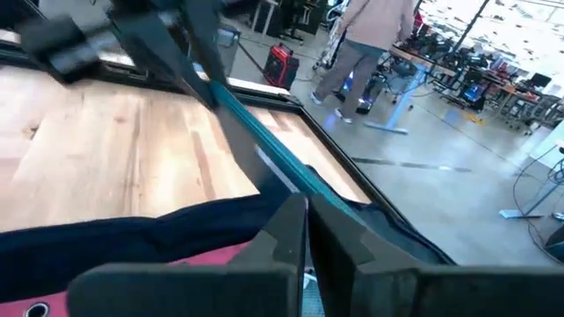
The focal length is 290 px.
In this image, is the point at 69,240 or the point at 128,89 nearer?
the point at 69,240

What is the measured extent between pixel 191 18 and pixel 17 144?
1.096 feet

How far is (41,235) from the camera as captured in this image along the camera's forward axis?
0.225 m

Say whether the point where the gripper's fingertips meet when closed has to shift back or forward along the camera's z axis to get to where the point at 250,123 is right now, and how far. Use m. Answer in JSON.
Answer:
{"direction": "forward", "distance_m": 0.072}

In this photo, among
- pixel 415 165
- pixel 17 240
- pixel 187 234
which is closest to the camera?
pixel 17 240

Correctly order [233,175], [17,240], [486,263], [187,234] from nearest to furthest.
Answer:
[17,240] → [187,234] → [233,175] → [486,263]

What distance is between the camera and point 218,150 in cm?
51.9

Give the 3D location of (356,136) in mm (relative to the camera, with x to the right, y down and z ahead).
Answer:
(750, -211, 2823)

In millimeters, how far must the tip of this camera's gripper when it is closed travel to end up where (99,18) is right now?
186

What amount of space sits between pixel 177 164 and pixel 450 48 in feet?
10.706

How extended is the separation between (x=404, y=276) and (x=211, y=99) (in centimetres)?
20.0

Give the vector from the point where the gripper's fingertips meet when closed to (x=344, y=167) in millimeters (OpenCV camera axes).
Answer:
(130, 4, 521)

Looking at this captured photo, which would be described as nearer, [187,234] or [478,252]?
[187,234]

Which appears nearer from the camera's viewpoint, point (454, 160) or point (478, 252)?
point (478, 252)

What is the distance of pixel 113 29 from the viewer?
0.641ft

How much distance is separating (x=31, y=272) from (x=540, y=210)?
3656mm

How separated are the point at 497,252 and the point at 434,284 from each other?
2479mm

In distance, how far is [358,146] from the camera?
2615 millimetres

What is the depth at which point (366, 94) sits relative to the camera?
3.425m

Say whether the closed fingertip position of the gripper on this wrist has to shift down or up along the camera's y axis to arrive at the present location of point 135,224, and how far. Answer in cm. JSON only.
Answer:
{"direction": "down", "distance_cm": 4.6}

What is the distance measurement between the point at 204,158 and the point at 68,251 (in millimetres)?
263

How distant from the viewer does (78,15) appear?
0.597 feet

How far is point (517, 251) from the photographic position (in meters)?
2.032

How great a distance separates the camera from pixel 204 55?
0.212m

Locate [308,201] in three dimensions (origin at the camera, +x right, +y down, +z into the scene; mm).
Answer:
(10, 15, 99)

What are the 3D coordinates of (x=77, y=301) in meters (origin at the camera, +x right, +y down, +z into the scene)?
(-0.025, 0.018, 0.035)

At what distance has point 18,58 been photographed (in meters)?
0.518
